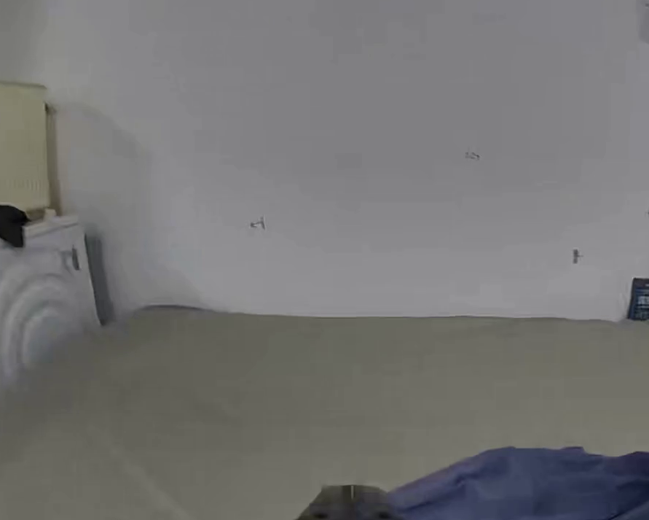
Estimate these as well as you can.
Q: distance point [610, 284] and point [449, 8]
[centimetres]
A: It's about 97.5 centimetres.
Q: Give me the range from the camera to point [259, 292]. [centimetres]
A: I'd say 131.4 centimetres.
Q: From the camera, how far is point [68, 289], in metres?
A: About 1.153 metres.
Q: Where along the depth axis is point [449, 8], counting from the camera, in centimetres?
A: Close to 104.1 centimetres.
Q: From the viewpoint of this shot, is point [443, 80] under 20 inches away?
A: no
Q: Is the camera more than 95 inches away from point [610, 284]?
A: no
